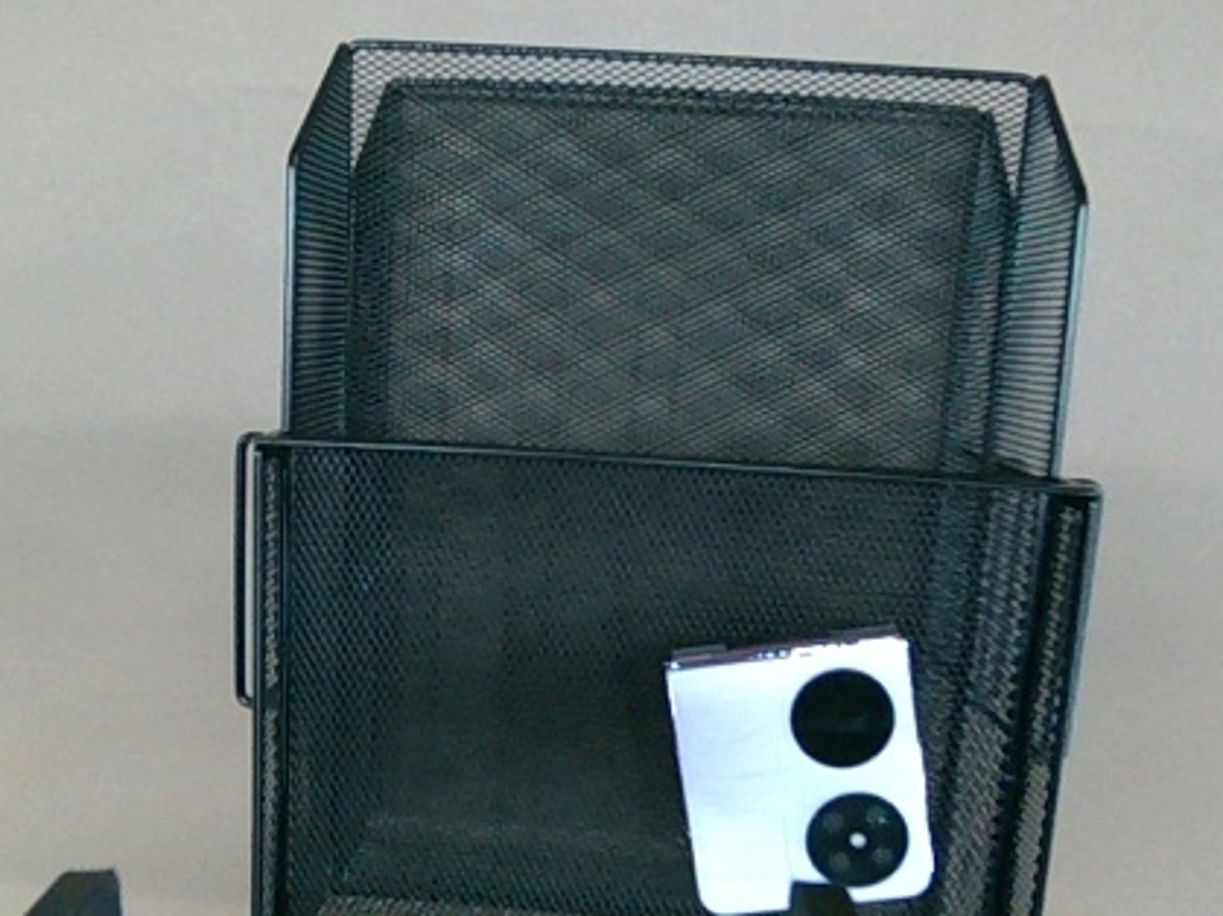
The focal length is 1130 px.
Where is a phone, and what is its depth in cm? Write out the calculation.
Pixel: (801, 774)
Edges: (680, 789), (923, 762)
Size in the image = sqrt((923 - 680)^2 + (789 - 762)^2) = 244 px
True size: about 7.6 cm
Distance from the camera = focal length * true size / size in the image = 1130 * 7.6 / 244 = 35.2 cm
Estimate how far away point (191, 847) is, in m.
0.523
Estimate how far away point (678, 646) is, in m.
0.493
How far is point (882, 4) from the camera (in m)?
0.452
